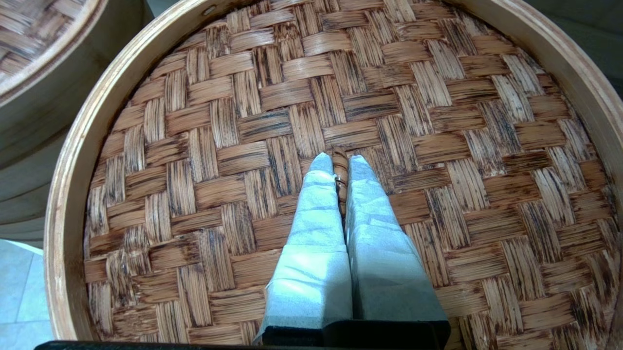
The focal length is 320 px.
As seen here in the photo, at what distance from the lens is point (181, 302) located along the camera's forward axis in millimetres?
139

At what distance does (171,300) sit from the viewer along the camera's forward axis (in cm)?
14.0

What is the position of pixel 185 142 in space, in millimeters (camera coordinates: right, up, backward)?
(-64, 19, -160)

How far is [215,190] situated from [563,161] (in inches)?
6.40

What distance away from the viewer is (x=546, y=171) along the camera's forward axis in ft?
0.47

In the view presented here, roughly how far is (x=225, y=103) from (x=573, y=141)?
0.557 feet

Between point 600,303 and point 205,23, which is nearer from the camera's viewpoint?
point 600,303

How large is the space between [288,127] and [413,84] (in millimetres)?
67

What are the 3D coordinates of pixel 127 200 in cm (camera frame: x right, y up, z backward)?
(-9.0, -1.0, -15.3)

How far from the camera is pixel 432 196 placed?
0.14 metres

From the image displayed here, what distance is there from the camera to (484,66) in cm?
16.0

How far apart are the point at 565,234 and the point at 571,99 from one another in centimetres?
6.5

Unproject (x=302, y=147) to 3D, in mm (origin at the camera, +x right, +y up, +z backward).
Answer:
(-5, 15, -153)

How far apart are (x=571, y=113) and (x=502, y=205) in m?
0.06

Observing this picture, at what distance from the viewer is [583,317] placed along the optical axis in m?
0.13

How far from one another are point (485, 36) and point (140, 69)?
0.18 m

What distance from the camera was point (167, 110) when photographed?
166mm

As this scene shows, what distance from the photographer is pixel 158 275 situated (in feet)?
0.47

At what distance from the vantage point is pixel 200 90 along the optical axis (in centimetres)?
16.9
